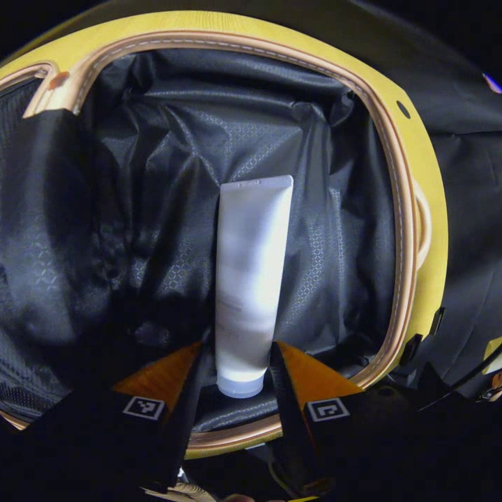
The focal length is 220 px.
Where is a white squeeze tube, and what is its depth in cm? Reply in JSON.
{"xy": [254, 201], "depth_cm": 11.5}
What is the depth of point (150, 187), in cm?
12.6
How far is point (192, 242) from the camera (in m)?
0.135
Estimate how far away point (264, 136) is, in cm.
14.6
